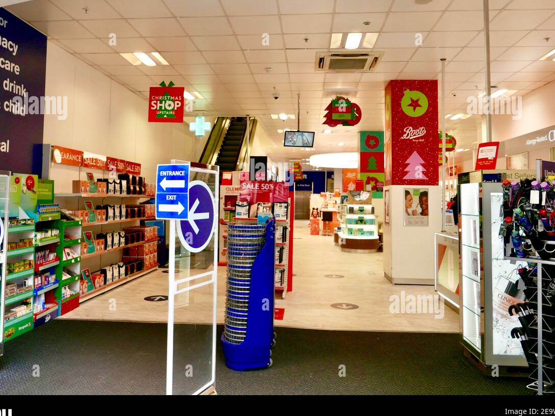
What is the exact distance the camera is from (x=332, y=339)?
4.59 metres

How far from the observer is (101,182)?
21.7 ft

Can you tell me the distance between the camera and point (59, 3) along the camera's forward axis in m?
4.62

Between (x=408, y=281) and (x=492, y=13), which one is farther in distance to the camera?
(x=408, y=281)

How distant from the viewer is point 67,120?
6.10 meters

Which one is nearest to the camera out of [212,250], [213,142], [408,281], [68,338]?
[212,250]

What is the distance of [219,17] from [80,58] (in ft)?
9.33

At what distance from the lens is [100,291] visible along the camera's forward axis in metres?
6.47

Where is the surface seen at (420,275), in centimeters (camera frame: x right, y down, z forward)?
(276, 129, 774)

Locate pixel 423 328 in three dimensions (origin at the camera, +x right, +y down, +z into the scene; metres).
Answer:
(1.84, 1.52, 5.09)

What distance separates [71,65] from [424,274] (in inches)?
288

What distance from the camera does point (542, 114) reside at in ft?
26.5

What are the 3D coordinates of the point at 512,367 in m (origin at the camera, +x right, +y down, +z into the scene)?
(2.13, 1.45, 3.67)

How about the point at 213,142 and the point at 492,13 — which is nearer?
the point at 492,13

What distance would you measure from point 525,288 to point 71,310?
18.0ft

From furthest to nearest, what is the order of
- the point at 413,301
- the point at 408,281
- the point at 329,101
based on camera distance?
the point at 329,101 > the point at 408,281 > the point at 413,301

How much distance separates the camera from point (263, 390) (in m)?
3.28

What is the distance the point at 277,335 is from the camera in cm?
469

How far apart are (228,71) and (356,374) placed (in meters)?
5.72

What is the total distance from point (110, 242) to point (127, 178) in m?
1.36

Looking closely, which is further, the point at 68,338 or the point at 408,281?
the point at 408,281

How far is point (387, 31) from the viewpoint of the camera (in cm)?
554

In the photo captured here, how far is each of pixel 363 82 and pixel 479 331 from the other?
549 centimetres
